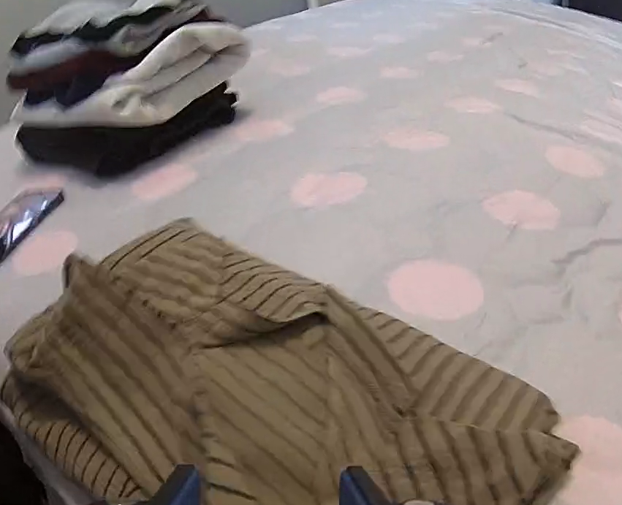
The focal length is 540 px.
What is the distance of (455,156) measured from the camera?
1.892 ft

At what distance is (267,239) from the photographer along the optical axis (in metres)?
0.471

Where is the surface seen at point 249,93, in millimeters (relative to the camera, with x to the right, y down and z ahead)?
(-88, -242, 802)

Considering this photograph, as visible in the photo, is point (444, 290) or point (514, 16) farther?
point (514, 16)

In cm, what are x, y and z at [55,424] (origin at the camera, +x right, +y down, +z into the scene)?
(-15.5, 10.0, 29.6)

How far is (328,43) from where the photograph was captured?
103.3cm

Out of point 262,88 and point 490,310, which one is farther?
point 262,88

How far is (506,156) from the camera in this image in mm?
577

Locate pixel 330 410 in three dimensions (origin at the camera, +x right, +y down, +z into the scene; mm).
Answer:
(10, 79, 269)

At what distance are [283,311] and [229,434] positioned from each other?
3.34 inches

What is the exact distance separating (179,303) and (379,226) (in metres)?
0.205

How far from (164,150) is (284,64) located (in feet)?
1.197

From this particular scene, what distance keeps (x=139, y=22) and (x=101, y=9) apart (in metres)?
0.092

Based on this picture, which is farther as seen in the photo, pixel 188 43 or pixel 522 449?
pixel 188 43

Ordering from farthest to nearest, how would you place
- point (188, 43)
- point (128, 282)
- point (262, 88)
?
point (262, 88) → point (188, 43) → point (128, 282)

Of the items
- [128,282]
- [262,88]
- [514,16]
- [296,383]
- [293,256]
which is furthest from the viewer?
[514,16]

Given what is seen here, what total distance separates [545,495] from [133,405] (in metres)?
0.234

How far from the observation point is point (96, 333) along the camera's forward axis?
314 mm

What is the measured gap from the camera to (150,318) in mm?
324

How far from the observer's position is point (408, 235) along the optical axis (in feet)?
1.509

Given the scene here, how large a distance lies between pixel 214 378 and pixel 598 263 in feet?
1.067

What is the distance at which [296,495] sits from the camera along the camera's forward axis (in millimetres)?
240

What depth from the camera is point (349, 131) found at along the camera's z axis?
2.126ft
